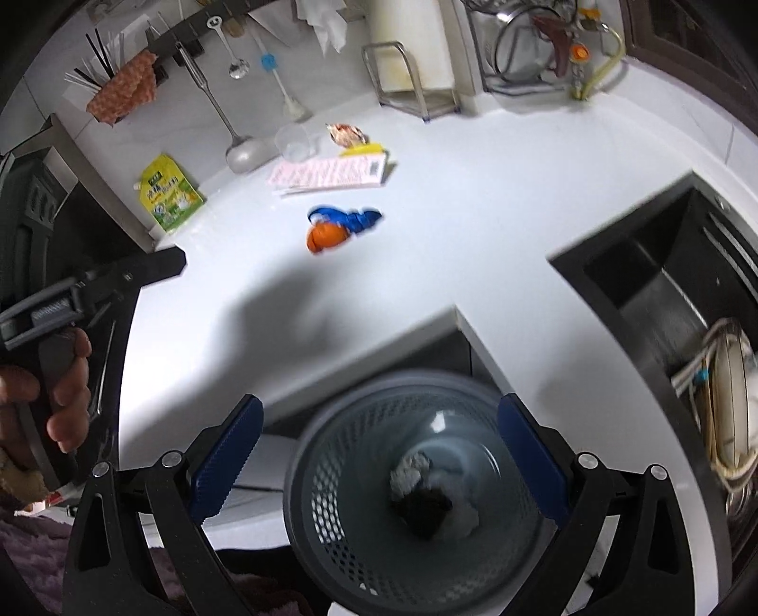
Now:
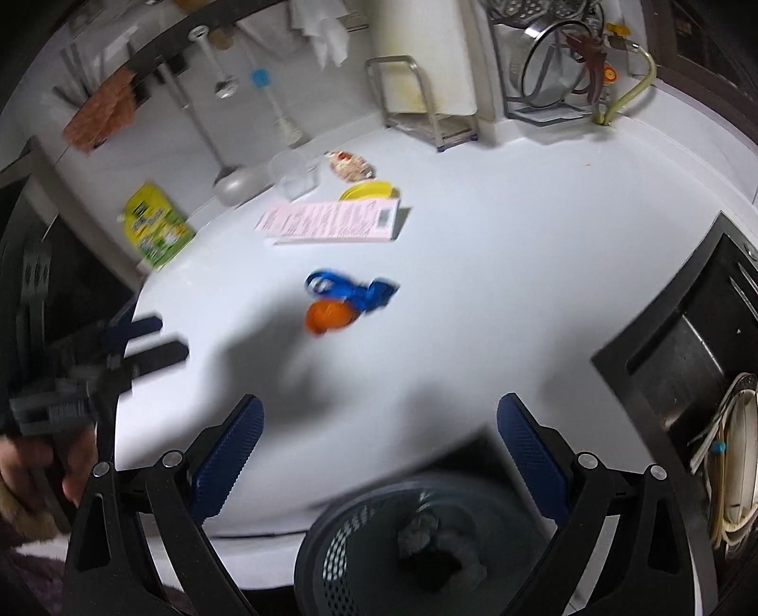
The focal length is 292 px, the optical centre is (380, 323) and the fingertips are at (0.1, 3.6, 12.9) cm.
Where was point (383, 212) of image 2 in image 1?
[373, 163]
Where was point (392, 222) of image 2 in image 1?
[380, 171]
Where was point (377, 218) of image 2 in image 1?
[368, 168]
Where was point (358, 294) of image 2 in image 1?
[350, 219]
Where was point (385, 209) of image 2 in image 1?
[375, 161]
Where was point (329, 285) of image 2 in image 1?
[327, 218]
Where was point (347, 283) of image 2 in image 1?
[342, 213]
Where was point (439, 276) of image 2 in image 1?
[419, 208]
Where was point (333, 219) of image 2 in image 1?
[331, 171]
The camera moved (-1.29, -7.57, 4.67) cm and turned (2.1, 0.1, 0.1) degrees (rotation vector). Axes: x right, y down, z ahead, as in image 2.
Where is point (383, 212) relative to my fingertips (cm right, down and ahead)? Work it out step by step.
In image 1: (373, 163)
Lens distortion: too large to triangulate
Estimated depth ~ 31.4 cm
Right of the camera ~ 0.2 cm
Down from the camera ~ -12.6 cm
From the fingertips = (right, down, depth) - fingertips = (0.2, -12.6, 31.4) - (0.1, 3.6, 12.9) = (0.1, -16.2, 18.5) cm
Between the fingers? no
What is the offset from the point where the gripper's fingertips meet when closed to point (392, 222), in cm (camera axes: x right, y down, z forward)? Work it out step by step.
In image 1: (380, 171)
Lens distortion: too large to triangulate
Estimated depth ~ 30.8 cm
Right of the camera ~ 1.2 cm
Down from the camera ~ -11.1 cm
From the fingertips = (right, down, depth) - fingertips = (1.2, -11.1, 30.8) - (0.1, 3.6, 12.9) = (1.1, -14.7, 17.9) cm
Between the fingers? no
